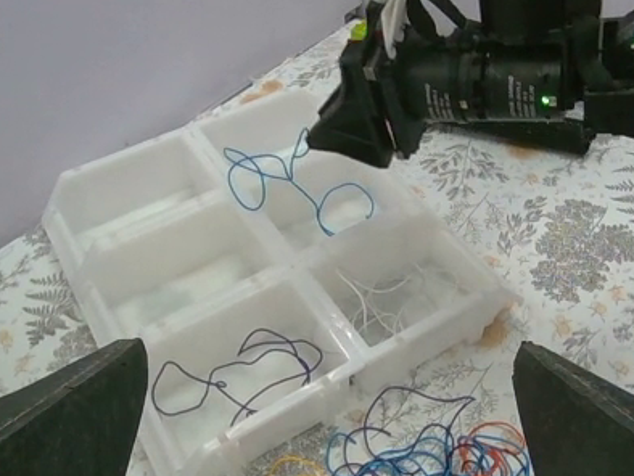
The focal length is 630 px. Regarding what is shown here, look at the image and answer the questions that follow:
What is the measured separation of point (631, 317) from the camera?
0.604 m

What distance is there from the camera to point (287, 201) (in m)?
0.676

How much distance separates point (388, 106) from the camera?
17.26 inches

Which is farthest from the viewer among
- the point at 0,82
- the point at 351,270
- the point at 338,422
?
the point at 0,82

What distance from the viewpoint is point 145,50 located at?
0.768m

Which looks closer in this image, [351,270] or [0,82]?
[351,270]

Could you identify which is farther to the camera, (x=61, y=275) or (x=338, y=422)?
(x=61, y=275)

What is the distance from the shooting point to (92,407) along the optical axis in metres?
0.116

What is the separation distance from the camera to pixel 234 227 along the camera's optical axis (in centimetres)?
63.8

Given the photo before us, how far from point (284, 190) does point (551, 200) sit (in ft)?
1.008

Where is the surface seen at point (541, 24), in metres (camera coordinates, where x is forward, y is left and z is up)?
(0.365, -0.129, 0.122)

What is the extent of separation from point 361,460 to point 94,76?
1.686 feet

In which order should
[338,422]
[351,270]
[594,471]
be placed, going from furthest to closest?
[351,270] → [338,422] → [594,471]

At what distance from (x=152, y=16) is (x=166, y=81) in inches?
3.28

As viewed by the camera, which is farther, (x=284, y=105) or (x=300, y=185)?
(x=284, y=105)

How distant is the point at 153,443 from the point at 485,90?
362 mm

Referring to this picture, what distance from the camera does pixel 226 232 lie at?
65.2 cm

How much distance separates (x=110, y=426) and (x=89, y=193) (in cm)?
60.5

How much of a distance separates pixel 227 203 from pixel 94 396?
20.43 inches

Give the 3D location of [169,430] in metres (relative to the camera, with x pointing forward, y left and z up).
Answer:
(0.541, 0.127, -0.167)

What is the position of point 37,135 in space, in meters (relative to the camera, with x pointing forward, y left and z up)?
(0.708, 0.306, 0.111)

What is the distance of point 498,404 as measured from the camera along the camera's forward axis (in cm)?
55.0

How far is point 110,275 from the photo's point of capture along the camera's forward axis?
613 millimetres
